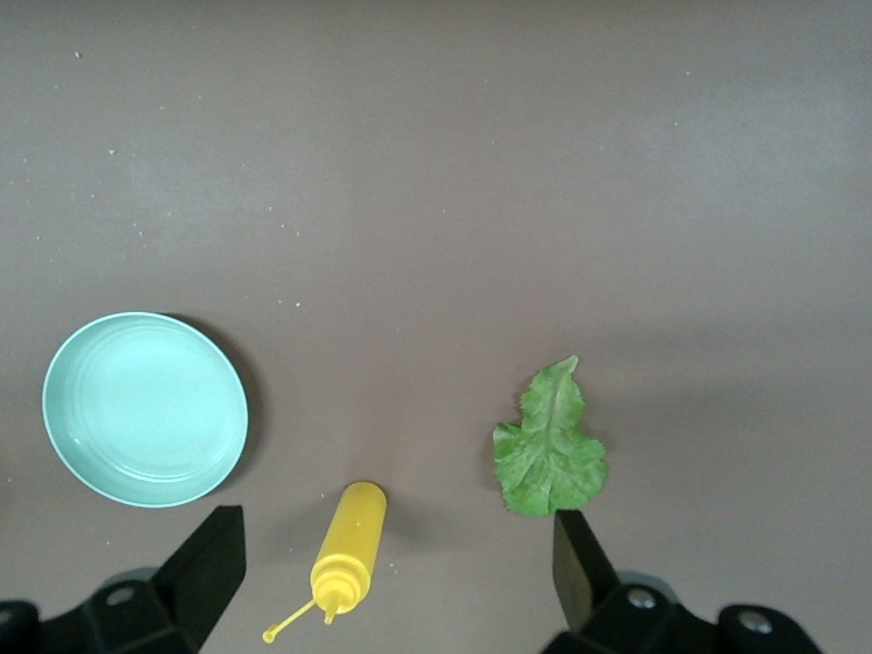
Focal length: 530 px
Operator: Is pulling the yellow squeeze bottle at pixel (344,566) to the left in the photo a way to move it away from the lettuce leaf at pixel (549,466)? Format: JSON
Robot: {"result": "yes"}
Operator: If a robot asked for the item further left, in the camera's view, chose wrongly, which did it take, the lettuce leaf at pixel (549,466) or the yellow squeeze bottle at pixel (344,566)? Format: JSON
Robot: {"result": "the lettuce leaf"}
